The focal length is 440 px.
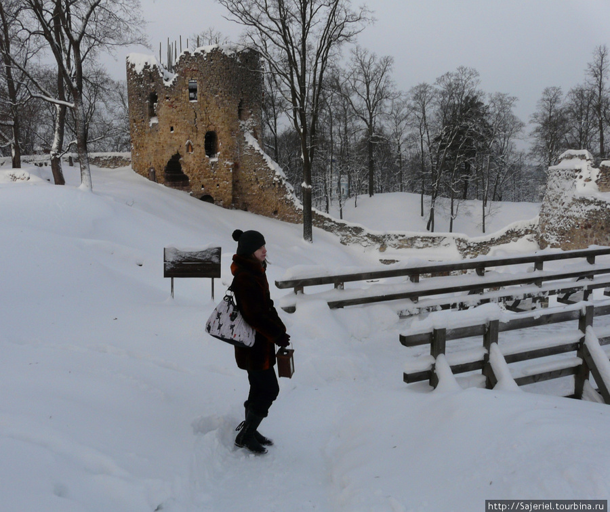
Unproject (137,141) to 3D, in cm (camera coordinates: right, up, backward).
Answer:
(-772, 528, -2036)

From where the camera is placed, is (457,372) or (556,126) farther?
(556,126)

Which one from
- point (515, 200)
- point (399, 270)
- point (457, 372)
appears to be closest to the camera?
point (457, 372)

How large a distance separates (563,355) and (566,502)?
441cm

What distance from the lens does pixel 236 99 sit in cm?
1928

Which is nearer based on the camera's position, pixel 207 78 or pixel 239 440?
pixel 239 440

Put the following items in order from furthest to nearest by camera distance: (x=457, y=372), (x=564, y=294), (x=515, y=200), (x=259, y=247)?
(x=515, y=200), (x=564, y=294), (x=457, y=372), (x=259, y=247)

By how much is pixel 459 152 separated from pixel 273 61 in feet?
58.1

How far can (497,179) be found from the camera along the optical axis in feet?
108

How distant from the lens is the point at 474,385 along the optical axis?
4363 millimetres

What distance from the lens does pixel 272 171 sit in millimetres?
19734

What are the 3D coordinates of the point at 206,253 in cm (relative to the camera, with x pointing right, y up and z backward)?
(-156, 4, -698)

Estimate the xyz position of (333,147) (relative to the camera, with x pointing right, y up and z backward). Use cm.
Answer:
(227, 855, -3462)

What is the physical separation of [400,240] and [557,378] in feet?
48.5

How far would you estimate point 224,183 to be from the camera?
1952cm

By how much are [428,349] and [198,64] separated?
17.1 metres

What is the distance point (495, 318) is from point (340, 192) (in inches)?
1034

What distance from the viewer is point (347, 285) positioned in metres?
11.8

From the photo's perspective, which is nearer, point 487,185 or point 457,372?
point 457,372

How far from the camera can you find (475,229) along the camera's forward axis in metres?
28.9

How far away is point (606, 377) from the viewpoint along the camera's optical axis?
4.76 m

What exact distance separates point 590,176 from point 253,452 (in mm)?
17939

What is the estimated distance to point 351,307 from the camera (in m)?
6.51
